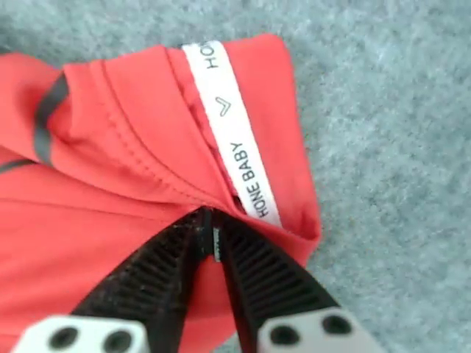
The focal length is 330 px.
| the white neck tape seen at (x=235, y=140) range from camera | 11.0 cm. |
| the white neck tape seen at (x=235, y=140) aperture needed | 1.2 cm. |
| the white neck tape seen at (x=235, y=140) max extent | 6.3 cm. |
